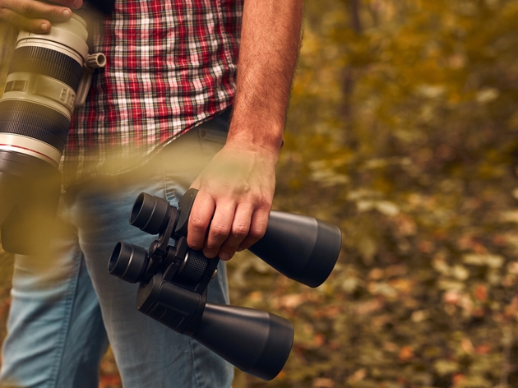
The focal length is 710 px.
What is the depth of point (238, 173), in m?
0.758
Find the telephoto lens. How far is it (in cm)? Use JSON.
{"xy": [34, 125], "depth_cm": 74.2}
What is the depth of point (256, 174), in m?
0.783
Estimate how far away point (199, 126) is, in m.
0.869
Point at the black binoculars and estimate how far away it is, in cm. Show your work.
Pixel: (194, 274)
Opposite edges: (110, 259), (322, 282)
Apparent size = sqrt((322 - 110)^2 + (282 - 259)^2) = 213 px
Physical size ≈ 23.8 cm
Distance from the camera = focal length * physical size / apparent size = 710 * 23.8 / 213 = 79.3 cm
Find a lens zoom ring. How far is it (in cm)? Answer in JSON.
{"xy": [31, 122], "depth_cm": 74.2}
